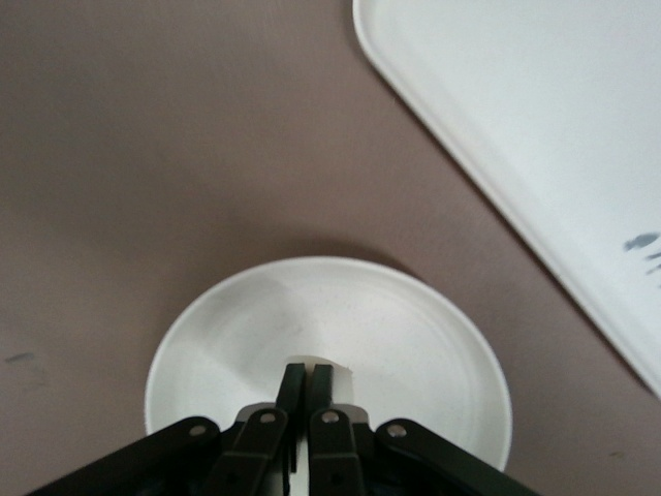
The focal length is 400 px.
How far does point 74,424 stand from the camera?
251 millimetres

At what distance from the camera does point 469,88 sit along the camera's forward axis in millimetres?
189

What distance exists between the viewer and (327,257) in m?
0.197

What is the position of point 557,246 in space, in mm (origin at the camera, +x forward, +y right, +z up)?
(204, 115, 3)

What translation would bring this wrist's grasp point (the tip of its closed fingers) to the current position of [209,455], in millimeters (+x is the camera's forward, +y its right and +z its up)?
(-57, -23, 8)

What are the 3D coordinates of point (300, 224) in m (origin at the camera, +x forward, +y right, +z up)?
(0.213, -0.018, 0.015)

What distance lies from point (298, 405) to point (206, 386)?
0.391 feet

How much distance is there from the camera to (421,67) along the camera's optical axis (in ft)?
0.617

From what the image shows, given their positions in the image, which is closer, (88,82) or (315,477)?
(315,477)

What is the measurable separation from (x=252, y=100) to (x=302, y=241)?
0.247 feet

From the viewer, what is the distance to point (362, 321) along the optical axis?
21.7cm

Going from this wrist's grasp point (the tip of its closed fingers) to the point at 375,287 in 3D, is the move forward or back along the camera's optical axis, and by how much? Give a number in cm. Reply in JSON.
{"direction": "forward", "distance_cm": 4.5}

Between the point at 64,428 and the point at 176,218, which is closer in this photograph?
the point at 176,218

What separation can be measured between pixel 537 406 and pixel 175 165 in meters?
0.243

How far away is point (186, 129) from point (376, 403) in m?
0.181

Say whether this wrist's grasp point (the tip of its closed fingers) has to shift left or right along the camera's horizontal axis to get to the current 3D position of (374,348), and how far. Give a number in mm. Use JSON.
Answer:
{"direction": "right", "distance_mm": 33}

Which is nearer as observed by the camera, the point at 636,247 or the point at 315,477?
the point at 315,477

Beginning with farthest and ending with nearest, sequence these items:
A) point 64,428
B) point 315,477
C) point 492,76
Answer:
1. point 64,428
2. point 492,76
3. point 315,477

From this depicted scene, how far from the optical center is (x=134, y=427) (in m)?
0.249

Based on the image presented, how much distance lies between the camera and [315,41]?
0.627ft

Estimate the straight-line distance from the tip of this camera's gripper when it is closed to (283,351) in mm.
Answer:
65

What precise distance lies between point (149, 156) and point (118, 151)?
0.017 m

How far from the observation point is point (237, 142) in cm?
20.4

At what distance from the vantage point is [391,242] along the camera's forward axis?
0.212 m

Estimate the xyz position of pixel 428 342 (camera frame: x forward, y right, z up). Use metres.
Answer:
(0.215, 0.051, -0.048)

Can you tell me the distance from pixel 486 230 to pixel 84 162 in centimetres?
21.6

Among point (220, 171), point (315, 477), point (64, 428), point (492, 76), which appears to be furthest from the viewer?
point (64, 428)
